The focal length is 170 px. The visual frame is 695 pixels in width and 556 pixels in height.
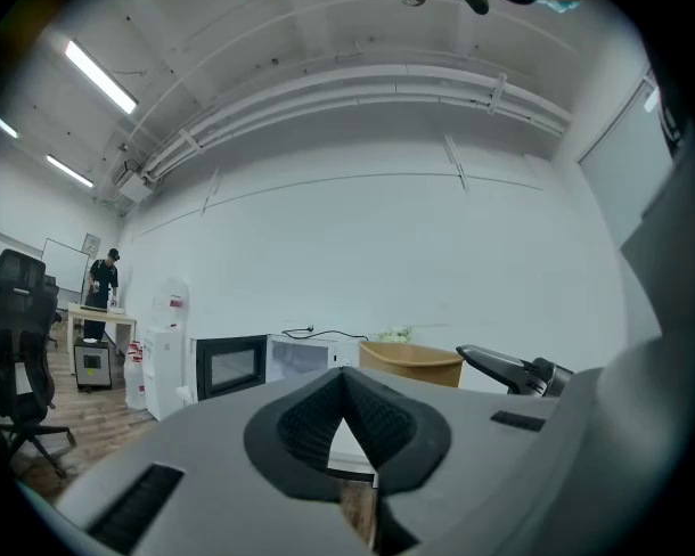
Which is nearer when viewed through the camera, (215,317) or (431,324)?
(431,324)

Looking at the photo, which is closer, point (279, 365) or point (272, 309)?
point (279, 365)

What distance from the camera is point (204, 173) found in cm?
199.0

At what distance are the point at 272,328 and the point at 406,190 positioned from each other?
1.521 meters

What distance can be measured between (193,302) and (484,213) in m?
2.851

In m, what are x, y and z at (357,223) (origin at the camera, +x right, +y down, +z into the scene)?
(0.075, -0.417, 1.287)

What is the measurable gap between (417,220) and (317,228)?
30.77 inches

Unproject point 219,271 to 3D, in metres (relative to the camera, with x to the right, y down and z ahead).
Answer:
(-1.245, -0.062, 1.440)

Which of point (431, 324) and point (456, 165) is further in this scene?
point (456, 165)

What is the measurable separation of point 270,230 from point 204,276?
2.931 ft

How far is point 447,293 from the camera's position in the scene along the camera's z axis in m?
1.049

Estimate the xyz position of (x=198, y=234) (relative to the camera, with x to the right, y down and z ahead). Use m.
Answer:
(-1.791, -0.534, 1.652)

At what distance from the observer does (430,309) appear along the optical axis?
1.044m

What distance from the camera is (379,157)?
1439 millimetres

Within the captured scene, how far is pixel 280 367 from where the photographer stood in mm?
815

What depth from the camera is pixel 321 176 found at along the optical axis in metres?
1.486

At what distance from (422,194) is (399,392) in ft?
4.992

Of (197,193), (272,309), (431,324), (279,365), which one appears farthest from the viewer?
(197,193)

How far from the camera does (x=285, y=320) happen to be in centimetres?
119.5

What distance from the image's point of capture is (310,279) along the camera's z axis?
1.239 metres

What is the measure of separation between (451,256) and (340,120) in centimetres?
210.0

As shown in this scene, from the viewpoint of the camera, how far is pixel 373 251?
1.210 m

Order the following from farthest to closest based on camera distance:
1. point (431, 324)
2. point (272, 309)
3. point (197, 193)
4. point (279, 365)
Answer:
1. point (197, 193)
2. point (272, 309)
3. point (431, 324)
4. point (279, 365)
